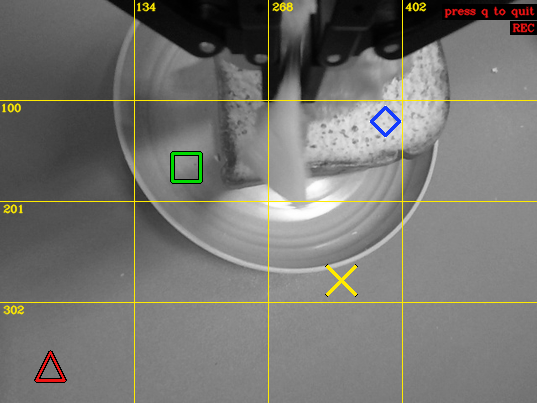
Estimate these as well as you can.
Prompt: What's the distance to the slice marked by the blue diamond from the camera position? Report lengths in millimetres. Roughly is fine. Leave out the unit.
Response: 191

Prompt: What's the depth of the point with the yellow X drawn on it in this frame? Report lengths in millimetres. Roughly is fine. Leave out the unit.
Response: 213

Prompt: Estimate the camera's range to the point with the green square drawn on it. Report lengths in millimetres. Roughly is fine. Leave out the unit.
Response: 194

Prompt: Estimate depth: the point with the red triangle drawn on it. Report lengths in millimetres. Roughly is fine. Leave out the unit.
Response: 170

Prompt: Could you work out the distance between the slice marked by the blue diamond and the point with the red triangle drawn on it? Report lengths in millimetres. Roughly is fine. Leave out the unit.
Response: 229

